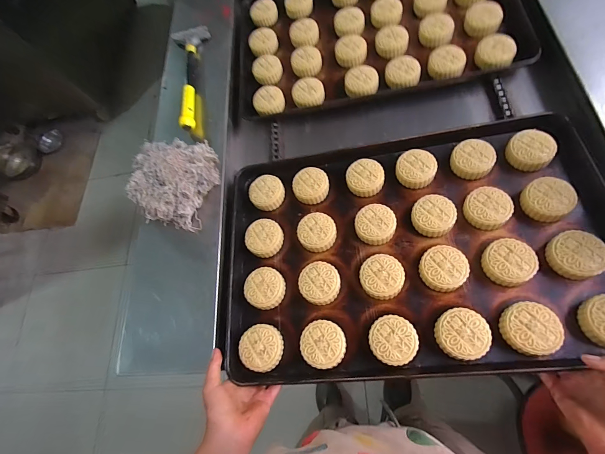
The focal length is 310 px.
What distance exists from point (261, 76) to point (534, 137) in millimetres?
553

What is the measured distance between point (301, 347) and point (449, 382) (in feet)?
4.428

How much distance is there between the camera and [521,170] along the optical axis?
0.521 metres

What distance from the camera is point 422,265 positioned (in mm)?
477

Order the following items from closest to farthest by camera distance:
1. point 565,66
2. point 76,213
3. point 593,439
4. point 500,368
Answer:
point 593,439 < point 500,368 < point 565,66 < point 76,213

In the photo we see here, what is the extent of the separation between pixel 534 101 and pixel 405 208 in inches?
13.11

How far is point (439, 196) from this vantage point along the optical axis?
510mm

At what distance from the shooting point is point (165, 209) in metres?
0.575

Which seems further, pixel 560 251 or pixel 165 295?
pixel 165 295

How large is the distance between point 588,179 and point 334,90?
0.482 m

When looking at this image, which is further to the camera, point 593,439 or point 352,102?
point 352,102

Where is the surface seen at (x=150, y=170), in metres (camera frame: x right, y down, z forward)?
(-0.293, -0.108, 0.595)

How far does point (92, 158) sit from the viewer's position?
2063 millimetres

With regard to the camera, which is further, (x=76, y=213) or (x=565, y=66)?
(x=76, y=213)

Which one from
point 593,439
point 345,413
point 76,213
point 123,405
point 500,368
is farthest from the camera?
point 76,213

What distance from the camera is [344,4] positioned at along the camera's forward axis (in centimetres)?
73.8

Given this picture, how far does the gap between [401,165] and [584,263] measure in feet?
0.962

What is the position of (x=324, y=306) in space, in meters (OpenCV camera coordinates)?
(0.036, 0.132, 0.509)

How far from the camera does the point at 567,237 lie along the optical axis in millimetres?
442

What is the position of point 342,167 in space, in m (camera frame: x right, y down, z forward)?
(0.079, -0.116, 0.600)

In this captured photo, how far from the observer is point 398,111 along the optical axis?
64.1cm

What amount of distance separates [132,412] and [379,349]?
1.581m

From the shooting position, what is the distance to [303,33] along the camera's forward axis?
72.2cm
